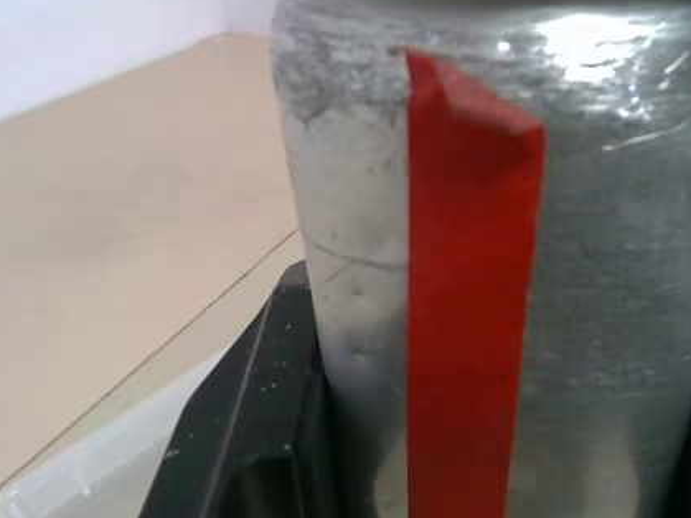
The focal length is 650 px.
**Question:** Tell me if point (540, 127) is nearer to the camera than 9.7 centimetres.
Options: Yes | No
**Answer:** Yes

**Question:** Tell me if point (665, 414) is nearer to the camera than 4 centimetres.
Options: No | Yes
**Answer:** No

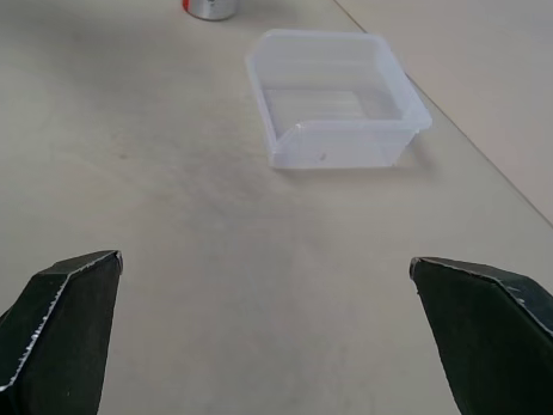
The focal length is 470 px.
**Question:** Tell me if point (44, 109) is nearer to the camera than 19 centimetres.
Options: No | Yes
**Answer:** No

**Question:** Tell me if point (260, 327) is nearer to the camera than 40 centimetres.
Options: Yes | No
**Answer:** Yes

